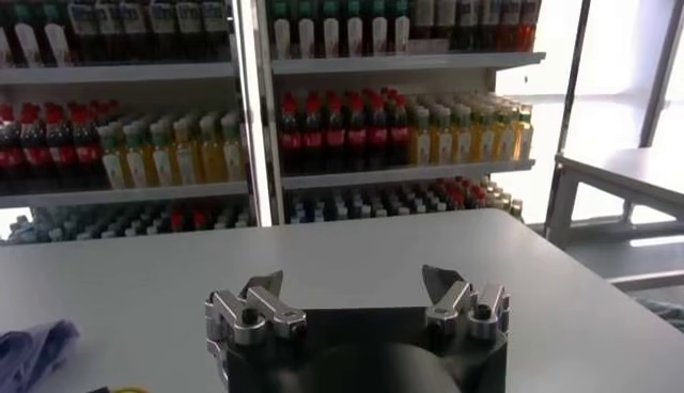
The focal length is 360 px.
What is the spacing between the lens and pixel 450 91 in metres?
1.486

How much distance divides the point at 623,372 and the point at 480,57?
3.338ft

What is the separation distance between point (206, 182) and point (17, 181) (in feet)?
1.817

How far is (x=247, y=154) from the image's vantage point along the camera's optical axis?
994 mm

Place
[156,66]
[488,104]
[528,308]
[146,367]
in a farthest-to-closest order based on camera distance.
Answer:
[488,104] > [156,66] > [528,308] > [146,367]

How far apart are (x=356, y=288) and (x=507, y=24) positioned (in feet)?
3.504

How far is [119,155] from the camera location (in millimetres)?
1072

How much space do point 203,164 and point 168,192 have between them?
136mm

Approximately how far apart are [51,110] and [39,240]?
0.419 meters

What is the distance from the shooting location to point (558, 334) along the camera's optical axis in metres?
0.373

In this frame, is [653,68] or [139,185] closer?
[139,185]

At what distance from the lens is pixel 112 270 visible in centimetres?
51.5

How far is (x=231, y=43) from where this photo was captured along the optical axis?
104.3cm

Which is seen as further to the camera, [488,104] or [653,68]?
[653,68]

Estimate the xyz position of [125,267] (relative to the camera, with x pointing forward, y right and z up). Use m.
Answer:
(0.520, -0.327, -0.099)

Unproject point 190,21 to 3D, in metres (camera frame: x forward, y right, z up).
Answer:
(1.013, -0.449, 0.516)

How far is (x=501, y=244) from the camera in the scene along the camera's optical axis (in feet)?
1.819

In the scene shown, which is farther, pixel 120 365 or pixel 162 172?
pixel 162 172

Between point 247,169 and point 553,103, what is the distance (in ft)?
4.966

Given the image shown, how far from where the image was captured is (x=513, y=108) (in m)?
1.181

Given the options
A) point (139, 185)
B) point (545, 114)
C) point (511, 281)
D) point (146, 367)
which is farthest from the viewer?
point (545, 114)

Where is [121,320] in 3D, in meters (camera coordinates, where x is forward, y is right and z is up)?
(0.412, -0.264, -0.141)

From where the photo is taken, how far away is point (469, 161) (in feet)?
3.976
